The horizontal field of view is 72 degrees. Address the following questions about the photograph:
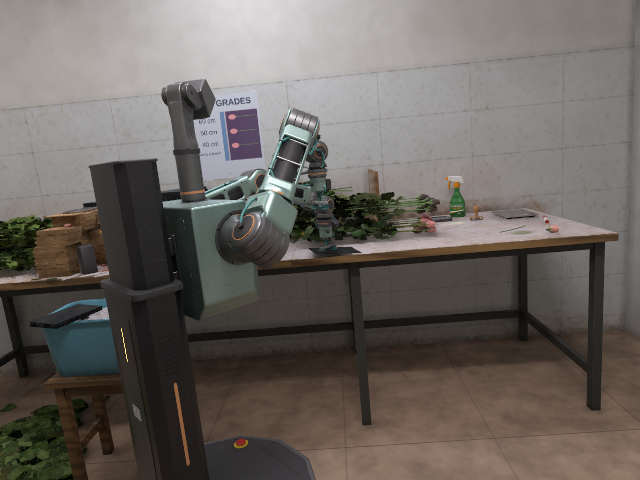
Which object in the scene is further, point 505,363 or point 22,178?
point 22,178

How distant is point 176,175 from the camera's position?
2557mm

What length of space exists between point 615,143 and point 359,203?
1.59m

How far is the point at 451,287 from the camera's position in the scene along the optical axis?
2.63 metres

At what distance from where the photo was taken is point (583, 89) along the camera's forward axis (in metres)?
2.41

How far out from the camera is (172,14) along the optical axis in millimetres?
2404

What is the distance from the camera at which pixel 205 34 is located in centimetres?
241.8

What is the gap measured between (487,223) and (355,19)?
4.226ft

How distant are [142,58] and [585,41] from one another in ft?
7.88

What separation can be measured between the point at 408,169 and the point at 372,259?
944 mm

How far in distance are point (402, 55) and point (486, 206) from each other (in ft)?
3.16

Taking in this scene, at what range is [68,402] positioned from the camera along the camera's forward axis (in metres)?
1.65

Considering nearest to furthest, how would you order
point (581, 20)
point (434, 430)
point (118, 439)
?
point (434, 430)
point (118, 439)
point (581, 20)

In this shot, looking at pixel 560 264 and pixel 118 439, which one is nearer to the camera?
pixel 118 439

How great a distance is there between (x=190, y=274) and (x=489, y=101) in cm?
205.1

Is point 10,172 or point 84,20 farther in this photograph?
point 10,172

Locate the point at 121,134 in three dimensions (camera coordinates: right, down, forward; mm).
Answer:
(-1130, -600, 2523)

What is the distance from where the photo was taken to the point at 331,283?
2.65m

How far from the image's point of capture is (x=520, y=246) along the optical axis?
1.73 metres

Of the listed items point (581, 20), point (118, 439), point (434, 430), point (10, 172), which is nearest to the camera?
point (434, 430)

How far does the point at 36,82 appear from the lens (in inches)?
98.10

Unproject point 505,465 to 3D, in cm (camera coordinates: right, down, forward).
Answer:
(68.1, 82.8, 162.8)

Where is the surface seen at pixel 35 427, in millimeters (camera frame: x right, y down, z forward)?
(-1290, 850, 2010)
